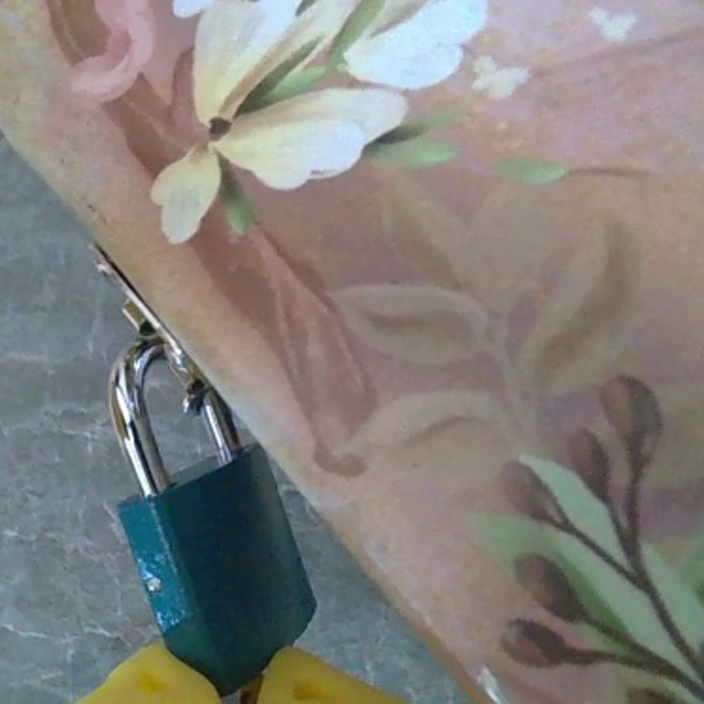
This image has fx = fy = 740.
Question: In the real world, how wide is the padlock near (206, 529)?
Answer: Around 1.9 cm

Question: Work out how long the padlock near (206, 529) is.
Answer: Around 4.2 cm

Question: Please report the distance between the lens and the padlock near (206, 529).
Answer: Around 8.5 cm

